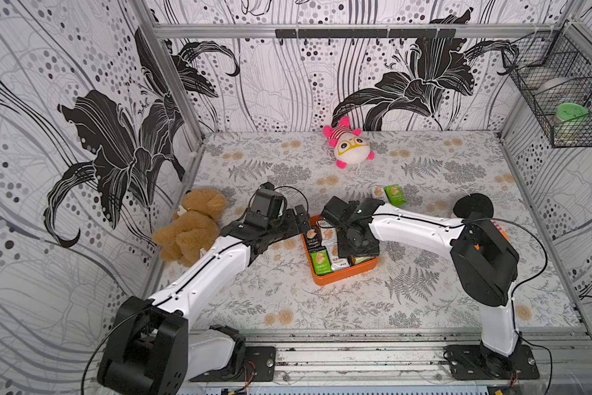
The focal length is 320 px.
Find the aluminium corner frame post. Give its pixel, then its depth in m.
(164, 61), 0.995 m
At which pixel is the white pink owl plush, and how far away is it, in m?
(349, 147), 1.098 m
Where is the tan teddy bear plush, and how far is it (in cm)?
(201, 206), 93.0 cm
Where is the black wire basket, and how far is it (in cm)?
(577, 97), 82.5 cm
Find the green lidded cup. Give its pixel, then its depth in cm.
(569, 119), 73.4 cm
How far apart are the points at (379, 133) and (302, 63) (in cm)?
40.3
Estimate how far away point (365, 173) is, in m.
1.12
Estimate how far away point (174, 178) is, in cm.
110.8
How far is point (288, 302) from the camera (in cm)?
84.7
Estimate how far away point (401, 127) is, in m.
1.26
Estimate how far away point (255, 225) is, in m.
0.67
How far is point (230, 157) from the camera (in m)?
1.17
